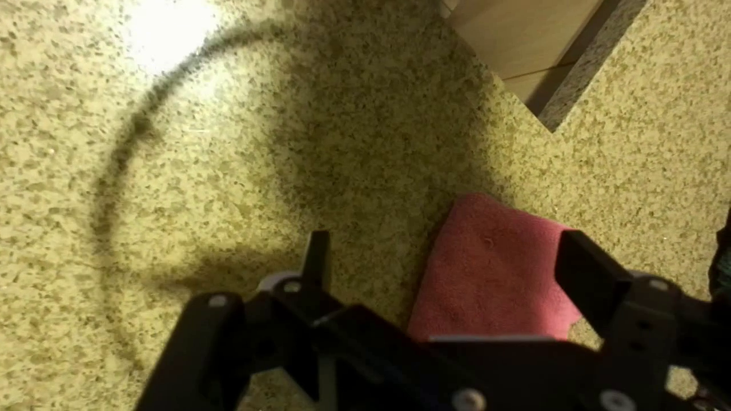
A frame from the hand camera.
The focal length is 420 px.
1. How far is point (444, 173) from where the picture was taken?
around 31.9 centimeters
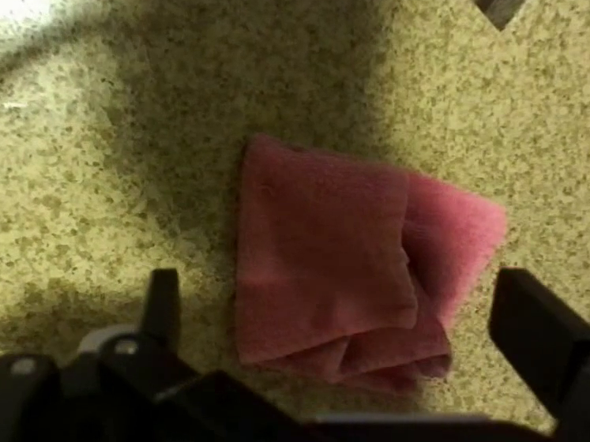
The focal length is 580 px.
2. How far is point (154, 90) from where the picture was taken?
around 31.0 centimeters
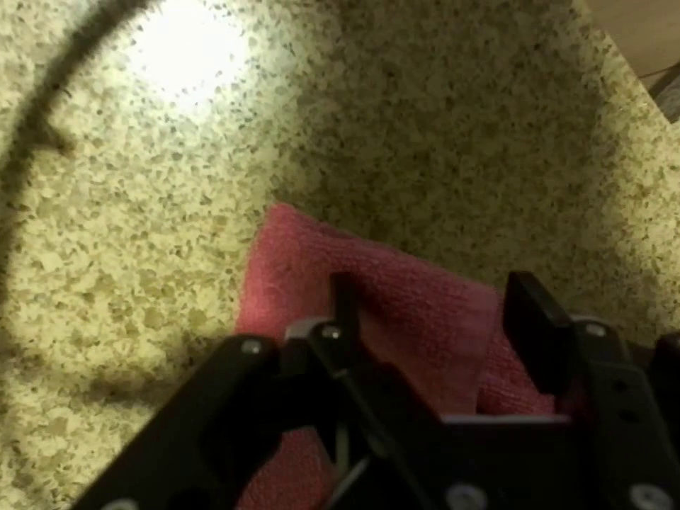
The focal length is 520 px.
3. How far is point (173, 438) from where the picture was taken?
around 8.8 centimeters
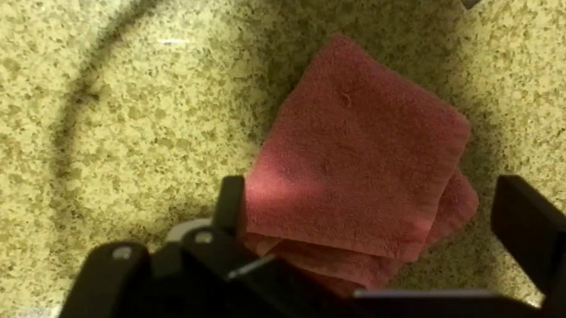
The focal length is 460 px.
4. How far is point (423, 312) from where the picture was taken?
around 9.2 centimeters
